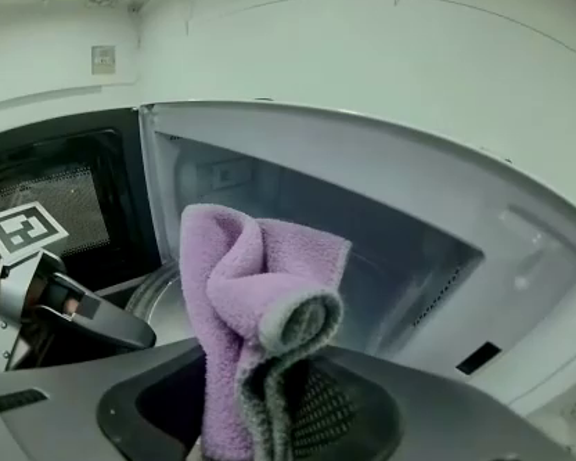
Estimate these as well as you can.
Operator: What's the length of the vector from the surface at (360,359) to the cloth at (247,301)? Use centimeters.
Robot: 5.0 centimeters.
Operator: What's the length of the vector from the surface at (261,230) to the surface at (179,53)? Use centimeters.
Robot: 357.0 centimeters.
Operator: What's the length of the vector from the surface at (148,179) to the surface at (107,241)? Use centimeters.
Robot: 10.7 centimeters.
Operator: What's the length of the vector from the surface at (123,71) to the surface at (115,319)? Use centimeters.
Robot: 502.2 centimeters.
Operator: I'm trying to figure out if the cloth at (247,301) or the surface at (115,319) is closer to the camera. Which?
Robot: The cloth at (247,301).
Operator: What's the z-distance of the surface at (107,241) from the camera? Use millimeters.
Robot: 217 millimeters.
